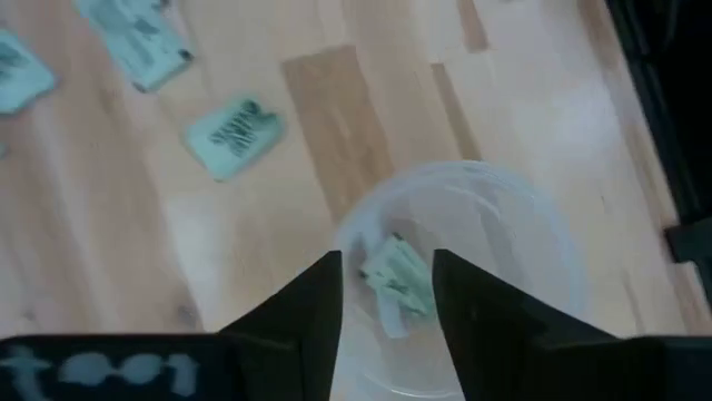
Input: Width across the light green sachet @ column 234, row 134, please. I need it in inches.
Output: 1.8 inches
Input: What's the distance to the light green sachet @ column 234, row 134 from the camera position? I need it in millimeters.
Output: 202 millimeters
